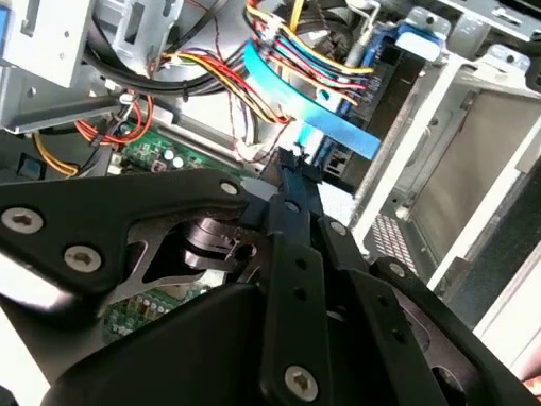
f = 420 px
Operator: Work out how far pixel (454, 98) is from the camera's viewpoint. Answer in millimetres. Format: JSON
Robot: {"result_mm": 323}
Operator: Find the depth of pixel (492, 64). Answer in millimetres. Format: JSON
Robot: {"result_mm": 176}
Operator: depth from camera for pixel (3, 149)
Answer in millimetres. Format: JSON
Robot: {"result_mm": 383}
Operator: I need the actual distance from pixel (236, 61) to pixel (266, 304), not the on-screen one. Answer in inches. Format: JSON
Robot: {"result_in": 9.1}
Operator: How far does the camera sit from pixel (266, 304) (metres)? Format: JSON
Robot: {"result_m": 0.078}
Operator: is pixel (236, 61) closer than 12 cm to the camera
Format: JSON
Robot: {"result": false}
